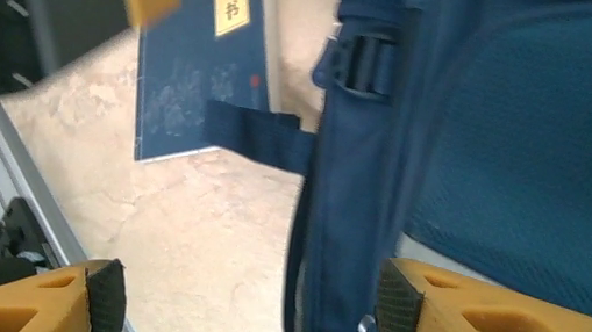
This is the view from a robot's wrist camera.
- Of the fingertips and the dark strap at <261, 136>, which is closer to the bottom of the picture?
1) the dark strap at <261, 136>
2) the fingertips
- 2
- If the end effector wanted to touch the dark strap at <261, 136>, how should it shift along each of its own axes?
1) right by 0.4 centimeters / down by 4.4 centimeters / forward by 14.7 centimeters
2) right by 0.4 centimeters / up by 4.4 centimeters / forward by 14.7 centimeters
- 1
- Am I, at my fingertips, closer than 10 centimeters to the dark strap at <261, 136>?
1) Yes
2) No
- 2
